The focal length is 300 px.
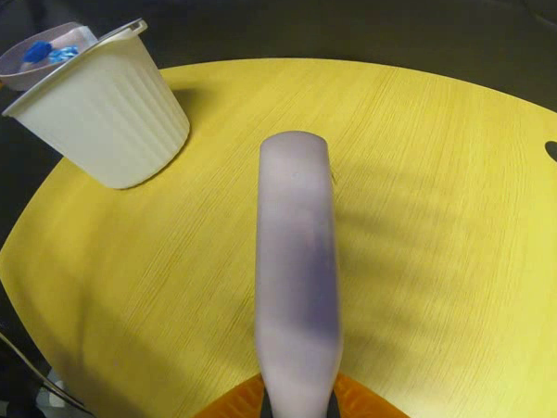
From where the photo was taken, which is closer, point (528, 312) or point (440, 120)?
point (528, 312)

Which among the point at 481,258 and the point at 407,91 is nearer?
the point at 481,258

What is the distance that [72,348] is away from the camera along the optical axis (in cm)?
30.6

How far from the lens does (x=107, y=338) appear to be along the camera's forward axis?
300 millimetres

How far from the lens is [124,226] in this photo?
0.390 metres

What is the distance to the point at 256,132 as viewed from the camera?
16.53 inches

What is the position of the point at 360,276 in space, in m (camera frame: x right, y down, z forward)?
(0.078, 0.072, 0.268)

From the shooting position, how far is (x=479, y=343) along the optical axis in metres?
0.201

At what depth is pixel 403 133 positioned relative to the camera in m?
0.356

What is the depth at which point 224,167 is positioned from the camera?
1.296ft

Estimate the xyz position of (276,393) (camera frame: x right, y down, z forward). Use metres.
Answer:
(-0.002, 0.081, 0.094)

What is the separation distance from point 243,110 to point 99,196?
291 millimetres

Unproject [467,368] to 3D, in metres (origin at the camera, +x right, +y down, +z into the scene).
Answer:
(0.174, 0.156, 0.191)

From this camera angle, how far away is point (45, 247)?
43.4 centimetres

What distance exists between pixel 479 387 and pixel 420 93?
452 mm

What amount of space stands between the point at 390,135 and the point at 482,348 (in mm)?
302

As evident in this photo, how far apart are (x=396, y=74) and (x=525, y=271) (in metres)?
0.399

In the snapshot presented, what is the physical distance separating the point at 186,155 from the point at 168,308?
25.5 centimetres

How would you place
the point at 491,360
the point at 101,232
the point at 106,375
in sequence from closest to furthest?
the point at 491,360 → the point at 106,375 → the point at 101,232

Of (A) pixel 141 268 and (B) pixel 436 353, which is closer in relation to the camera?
(B) pixel 436 353

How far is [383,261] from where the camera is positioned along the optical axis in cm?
27.0

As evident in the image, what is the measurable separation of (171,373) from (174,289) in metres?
0.108

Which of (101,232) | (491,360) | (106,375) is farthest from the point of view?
(101,232)
